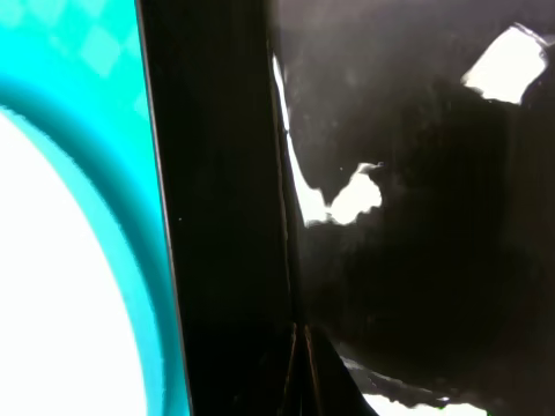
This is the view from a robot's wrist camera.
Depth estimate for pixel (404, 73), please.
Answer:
about 8.2 cm
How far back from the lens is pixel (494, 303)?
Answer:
about 8.2 cm
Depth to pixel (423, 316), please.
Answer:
about 8.9 cm
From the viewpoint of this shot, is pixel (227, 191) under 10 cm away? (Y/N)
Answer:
Y
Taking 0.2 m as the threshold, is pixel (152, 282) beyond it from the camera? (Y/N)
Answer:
N
